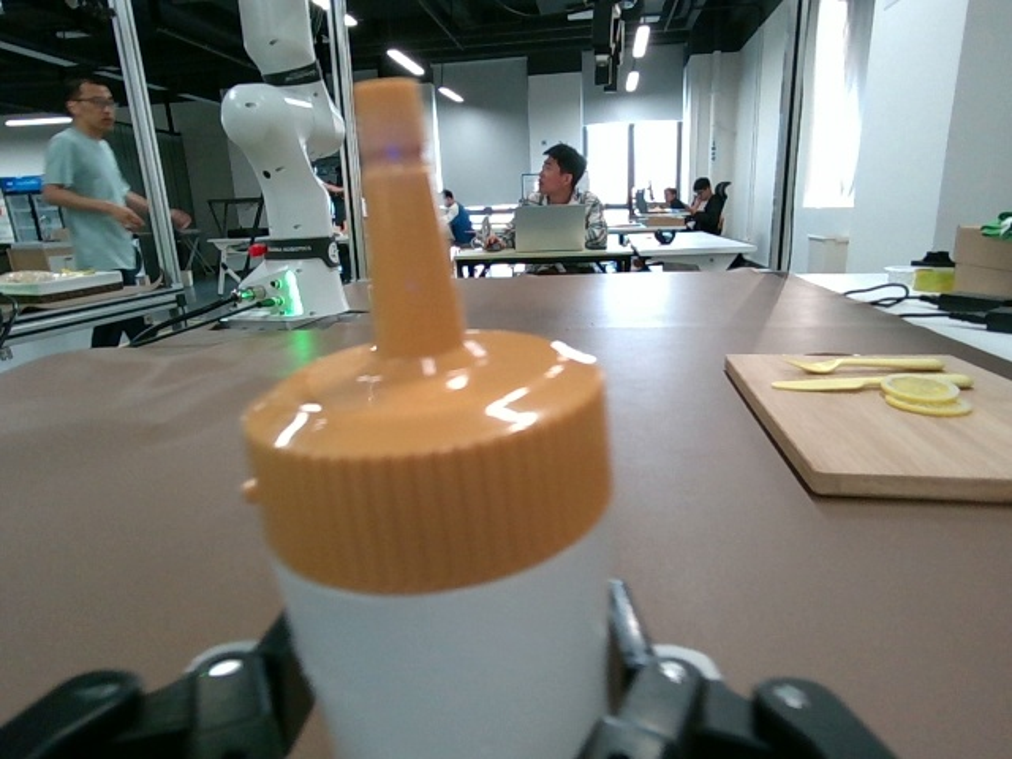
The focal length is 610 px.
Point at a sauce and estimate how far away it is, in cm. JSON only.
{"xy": [435, 476], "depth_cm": 8.0}
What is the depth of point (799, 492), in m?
0.395
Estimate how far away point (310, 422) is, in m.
0.087
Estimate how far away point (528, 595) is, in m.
0.091
